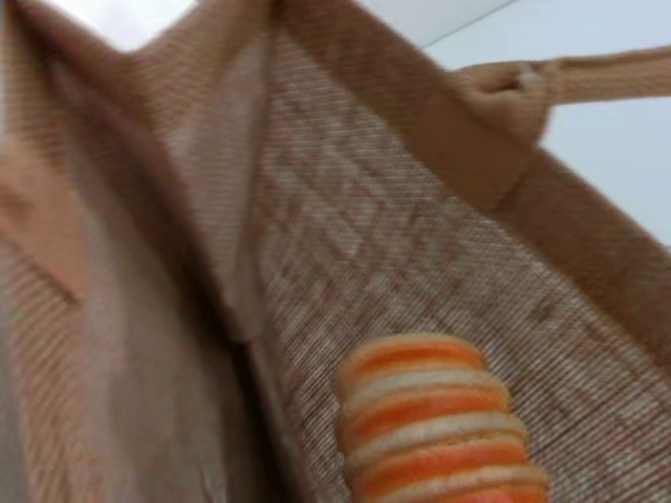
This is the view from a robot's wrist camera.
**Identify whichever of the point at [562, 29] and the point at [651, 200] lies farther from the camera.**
The point at [562, 29].

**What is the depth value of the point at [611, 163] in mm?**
Roughly 442 mm.

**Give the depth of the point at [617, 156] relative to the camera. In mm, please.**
Roughly 443 mm.

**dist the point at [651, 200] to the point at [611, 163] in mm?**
Roughly 36 mm.

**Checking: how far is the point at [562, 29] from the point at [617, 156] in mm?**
Roughly 143 mm.

